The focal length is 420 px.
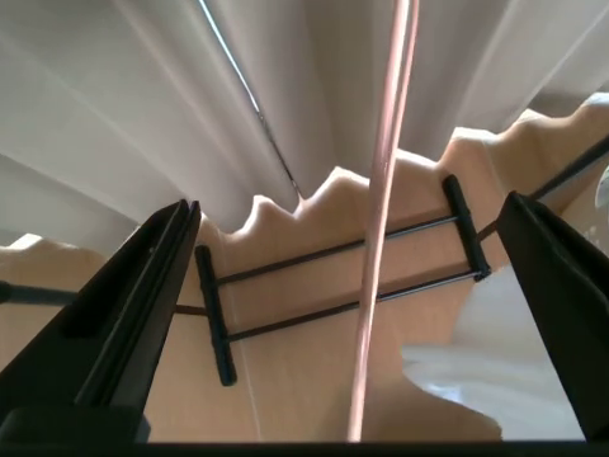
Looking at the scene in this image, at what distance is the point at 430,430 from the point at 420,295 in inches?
13.21

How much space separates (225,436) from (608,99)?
54.79 inches

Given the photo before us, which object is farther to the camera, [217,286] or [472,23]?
[217,286]

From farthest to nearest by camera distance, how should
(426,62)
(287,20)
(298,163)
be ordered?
(298,163) > (426,62) > (287,20)

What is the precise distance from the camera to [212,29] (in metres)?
0.52

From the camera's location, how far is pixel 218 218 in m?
1.10

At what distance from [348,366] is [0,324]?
102.0 cm

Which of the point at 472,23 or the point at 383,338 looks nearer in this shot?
the point at 472,23

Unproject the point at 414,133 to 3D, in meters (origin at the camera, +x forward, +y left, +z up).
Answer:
(1.017, -0.274, 0.235)

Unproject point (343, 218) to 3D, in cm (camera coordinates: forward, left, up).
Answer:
(116.6, -11.1, 2.7)

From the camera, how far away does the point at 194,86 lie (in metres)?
0.64

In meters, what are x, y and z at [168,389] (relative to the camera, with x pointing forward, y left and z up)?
(1.123, 0.367, -0.434)

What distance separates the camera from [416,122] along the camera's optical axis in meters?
0.95

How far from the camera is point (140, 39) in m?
0.53

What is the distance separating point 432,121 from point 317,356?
0.65 m

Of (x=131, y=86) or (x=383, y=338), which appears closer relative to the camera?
(x=131, y=86)

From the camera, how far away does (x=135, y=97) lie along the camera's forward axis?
2.022 ft

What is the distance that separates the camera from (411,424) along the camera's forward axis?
101.5 cm

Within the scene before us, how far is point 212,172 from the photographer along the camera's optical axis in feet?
2.99

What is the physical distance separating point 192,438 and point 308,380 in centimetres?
34.3

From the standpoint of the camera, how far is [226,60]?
1.895 ft

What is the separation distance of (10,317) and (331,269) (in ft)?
3.13

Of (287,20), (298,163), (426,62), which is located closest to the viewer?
(287,20)
